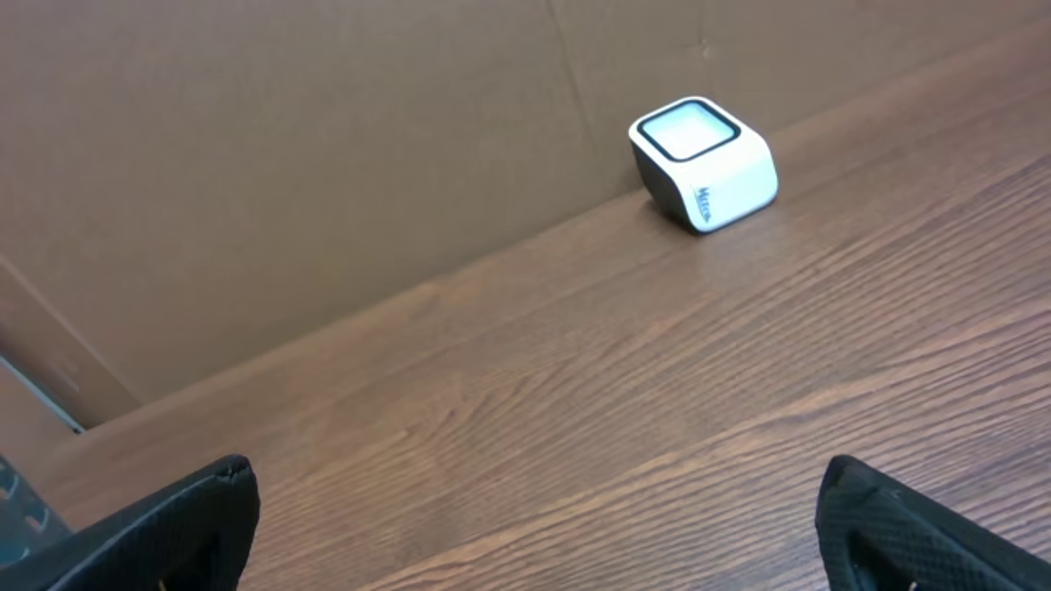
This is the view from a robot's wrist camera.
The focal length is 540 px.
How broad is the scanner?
Around 11.0 cm, I'd say.
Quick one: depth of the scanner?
46.6 cm from the camera.
